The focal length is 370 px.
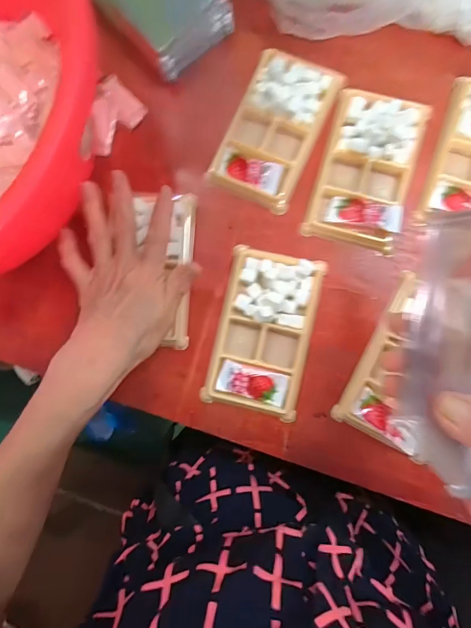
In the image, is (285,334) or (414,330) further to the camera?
(285,334)

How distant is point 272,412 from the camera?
0.310m

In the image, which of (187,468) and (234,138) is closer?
(234,138)

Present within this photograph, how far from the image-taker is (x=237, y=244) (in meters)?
0.333

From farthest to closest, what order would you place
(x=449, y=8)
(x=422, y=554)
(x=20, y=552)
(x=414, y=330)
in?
(x=422, y=554)
(x=449, y=8)
(x=20, y=552)
(x=414, y=330)

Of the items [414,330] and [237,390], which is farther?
[237,390]

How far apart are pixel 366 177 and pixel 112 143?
233mm

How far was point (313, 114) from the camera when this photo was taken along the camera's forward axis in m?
0.324

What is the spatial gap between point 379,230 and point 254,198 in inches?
4.34

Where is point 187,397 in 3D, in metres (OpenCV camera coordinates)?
(-0.042, 0.073, 0.324)

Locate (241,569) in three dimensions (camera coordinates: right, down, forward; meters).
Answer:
(0.004, 0.159, 0.231)

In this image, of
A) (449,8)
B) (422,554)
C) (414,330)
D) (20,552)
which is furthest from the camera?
(422,554)

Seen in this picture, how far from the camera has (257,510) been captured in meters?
0.323

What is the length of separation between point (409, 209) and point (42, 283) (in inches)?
12.99

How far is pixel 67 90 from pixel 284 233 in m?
0.192

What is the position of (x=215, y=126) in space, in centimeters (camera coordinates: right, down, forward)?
(-1.9, -17.9, 35.4)

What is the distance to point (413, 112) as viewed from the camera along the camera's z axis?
322 millimetres

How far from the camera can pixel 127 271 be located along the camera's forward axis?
0.965ft

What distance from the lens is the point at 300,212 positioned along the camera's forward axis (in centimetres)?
33.1

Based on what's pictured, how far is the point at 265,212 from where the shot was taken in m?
0.333

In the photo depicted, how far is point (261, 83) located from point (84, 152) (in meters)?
0.166

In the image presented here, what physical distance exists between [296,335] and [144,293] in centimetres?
12.9

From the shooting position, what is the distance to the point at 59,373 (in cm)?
26.5
